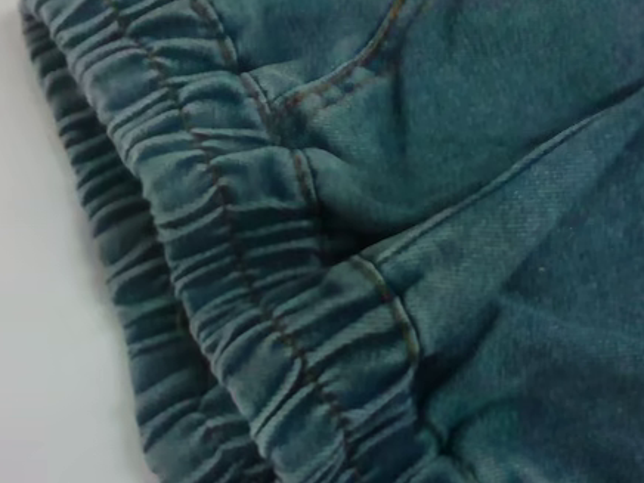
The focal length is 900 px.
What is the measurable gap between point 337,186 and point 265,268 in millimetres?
28

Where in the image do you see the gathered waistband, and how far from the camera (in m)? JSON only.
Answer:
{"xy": [257, 359], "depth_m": 0.211}

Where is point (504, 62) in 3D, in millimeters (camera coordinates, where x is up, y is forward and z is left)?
(51, 257, -52)

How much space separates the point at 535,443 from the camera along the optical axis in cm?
22.4

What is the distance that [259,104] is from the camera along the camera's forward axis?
239 millimetres

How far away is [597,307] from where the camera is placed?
0.772ft

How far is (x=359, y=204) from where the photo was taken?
0.756 feet

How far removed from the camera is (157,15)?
240mm

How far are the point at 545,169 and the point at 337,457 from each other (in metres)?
0.097

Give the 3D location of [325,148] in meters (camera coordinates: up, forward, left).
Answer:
(0.025, 0.240, -0.001)

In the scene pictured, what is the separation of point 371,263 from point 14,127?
0.107 meters

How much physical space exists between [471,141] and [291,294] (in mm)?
70

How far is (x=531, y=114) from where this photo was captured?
25.4cm

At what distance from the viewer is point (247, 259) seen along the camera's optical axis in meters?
0.222

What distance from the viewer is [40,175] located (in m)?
0.246
